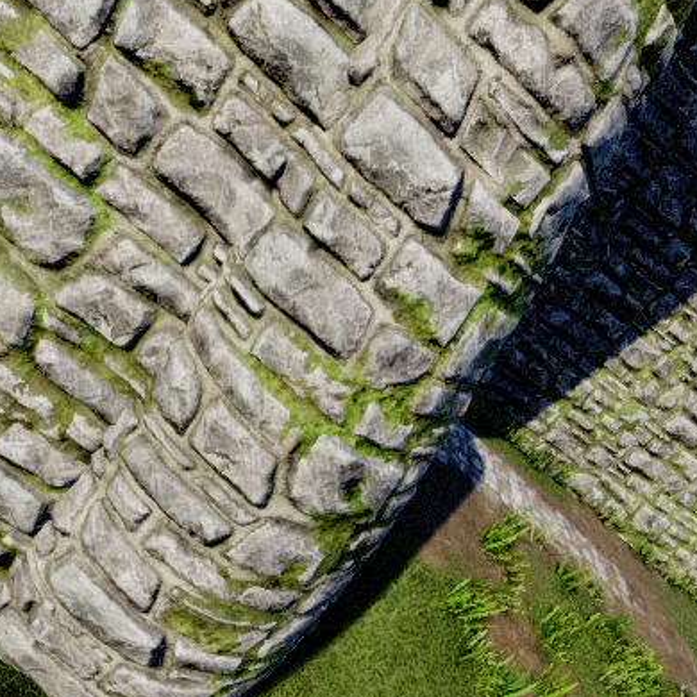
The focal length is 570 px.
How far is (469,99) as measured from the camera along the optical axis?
9.37 ft

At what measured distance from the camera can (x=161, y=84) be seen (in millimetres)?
3176

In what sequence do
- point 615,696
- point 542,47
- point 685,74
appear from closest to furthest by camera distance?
1. point 542,47
2. point 615,696
3. point 685,74

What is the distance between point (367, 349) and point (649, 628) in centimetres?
953

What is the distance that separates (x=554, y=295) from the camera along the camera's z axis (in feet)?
37.7

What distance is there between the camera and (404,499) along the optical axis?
358 cm

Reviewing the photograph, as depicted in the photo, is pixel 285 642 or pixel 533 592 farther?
pixel 533 592

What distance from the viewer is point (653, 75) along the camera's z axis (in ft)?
10.6

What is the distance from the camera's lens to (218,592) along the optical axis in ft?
10.4

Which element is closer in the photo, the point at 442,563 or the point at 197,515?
the point at 197,515

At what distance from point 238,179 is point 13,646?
10.7 ft

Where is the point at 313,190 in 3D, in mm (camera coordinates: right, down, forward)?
(-168, -756, 3011)

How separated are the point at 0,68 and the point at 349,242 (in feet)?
6.44

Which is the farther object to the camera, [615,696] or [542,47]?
[615,696]

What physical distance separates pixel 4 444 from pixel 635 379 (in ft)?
38.5

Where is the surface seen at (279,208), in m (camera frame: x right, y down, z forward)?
(-0.35, -0.70, 3.13)

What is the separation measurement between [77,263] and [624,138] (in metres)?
10.6

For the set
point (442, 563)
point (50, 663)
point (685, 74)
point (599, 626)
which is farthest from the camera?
point (685, 74)

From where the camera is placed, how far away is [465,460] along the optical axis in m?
9.25

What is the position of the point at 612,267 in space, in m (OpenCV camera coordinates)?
(5.13, -1.49, 11.34)

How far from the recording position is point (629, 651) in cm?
744

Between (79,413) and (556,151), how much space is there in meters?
2.99

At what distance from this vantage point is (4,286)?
3299 mm
